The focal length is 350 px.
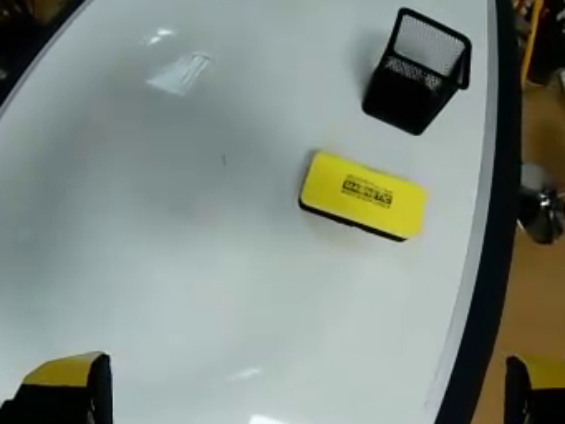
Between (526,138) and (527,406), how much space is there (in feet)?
5.689

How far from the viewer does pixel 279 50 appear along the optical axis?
36.9 cm

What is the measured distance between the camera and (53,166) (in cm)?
31.0

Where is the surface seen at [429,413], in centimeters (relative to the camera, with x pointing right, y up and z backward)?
(13.4, -19.0, -26.7)

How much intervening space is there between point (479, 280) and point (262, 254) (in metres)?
0.220

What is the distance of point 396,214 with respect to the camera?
294mm

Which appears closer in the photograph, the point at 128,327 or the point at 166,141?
the point at 128,327

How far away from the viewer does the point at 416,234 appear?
29.0 centimetres

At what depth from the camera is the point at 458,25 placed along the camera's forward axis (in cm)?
41.6

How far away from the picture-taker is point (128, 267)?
0.289 m

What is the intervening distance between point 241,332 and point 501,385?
4.067 feet

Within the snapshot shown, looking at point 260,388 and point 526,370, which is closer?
point 526,370

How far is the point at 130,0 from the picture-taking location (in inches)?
15.13

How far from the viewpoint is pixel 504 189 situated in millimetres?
343

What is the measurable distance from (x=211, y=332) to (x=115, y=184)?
165mm

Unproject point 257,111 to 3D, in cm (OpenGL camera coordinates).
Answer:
(-2.6, 10.1, -34.3)

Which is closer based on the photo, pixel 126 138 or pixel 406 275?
pixel 406 275

